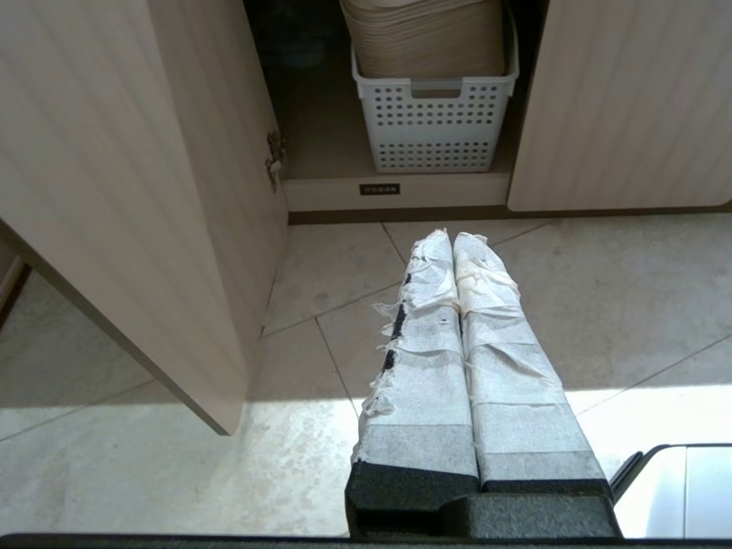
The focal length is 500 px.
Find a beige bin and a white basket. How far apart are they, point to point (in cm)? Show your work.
Beige bin: pixel (421, 39), depth ~ 73.0 cm
White basket: pixel (435, 117), depth ~ 82.1 cm
Gap across the image ~ 8.9 cm
Depth gap = 82.1 - 73.0 = 9.1 cm
Distance = sqrt(gap across the image**2 + depth gap**2) = sqrt(8.9**2 + 9.1**2) = 12.7 cm
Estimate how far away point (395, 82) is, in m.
0.758
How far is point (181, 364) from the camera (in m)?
0.541
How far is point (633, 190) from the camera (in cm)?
87.1
